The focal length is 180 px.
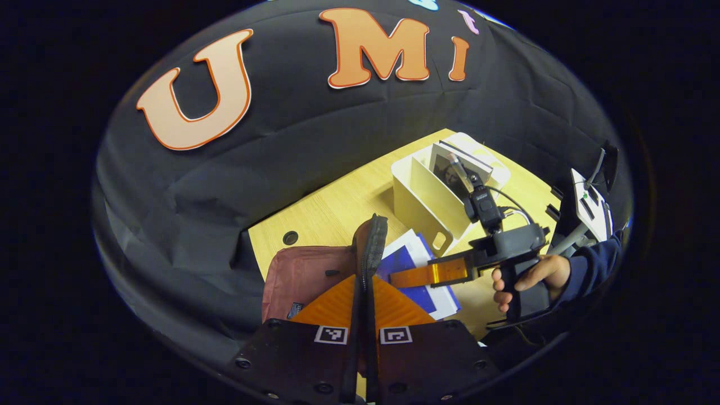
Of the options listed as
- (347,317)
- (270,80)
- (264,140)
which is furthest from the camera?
(264,140)

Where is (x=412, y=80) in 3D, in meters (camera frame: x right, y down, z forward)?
(0.171, -0.462, 0.433)

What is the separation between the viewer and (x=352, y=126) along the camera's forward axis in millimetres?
495

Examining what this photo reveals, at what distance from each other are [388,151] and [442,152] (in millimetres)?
356

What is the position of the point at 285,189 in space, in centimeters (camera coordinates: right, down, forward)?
(-23.8, -5.5, 53.7)

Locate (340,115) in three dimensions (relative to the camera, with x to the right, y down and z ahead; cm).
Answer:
(-5.3, -28.0, 43.5)

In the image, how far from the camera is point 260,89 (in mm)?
253

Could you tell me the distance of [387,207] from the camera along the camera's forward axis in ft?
1.93

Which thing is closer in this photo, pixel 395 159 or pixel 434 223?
pixel 434 223

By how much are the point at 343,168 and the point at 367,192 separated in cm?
13.1

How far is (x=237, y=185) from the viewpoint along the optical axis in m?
0.40

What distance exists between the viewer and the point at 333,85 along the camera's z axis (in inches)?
13.38

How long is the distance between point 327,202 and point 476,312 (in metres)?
0.62

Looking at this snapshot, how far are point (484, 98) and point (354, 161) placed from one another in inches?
40.05

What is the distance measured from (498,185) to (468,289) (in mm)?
346

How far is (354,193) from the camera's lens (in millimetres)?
643

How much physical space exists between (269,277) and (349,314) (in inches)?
14.02

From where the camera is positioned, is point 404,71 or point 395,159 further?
point 395,159

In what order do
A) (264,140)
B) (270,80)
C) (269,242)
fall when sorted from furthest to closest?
(269,242) → (264,140) → (270,80)

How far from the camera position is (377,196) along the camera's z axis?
62.3 cm

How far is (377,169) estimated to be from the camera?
28.08 inches

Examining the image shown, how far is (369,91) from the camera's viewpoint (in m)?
0.41
